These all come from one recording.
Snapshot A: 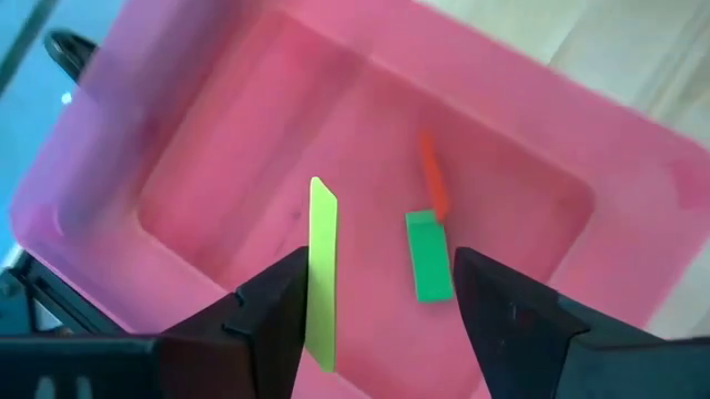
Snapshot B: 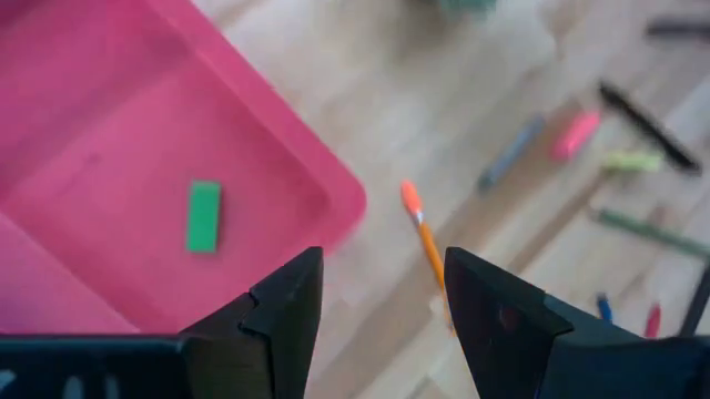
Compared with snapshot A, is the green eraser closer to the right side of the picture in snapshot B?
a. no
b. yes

a

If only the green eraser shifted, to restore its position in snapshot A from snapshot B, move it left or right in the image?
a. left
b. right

b

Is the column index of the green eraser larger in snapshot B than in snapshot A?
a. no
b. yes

a

